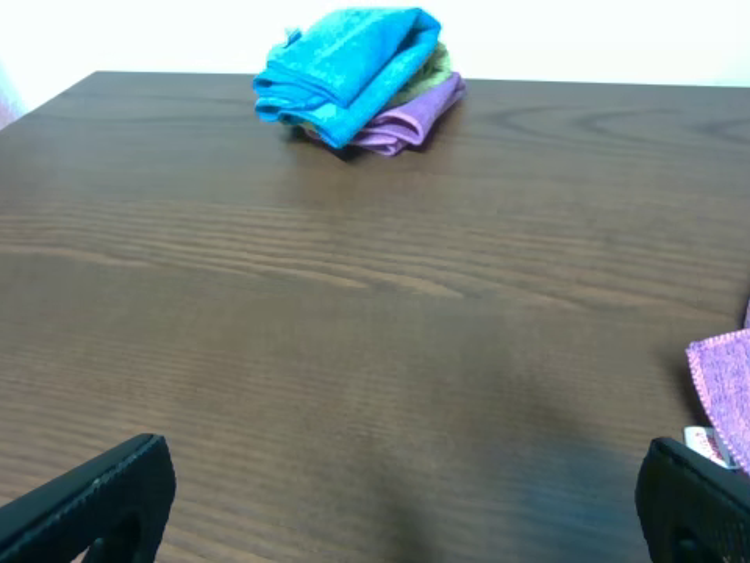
### Q: lateral offset of the bright blue cloth at 339,69 from the end effector's fingertips. Answer in inches.
1.9 in left

### To center the gripper's aim on the bright blue cloth at 339,69, which vertical direction in the camera picture?
up

### How far is the purple cloth at 399,127 from the end effector fingertips? Answer in inches.
approx. 15.2 in

### After a 30 in push forward along its pointing axis, is the end effector still shy of the bright blue cloth at 339,69? True or false?
false

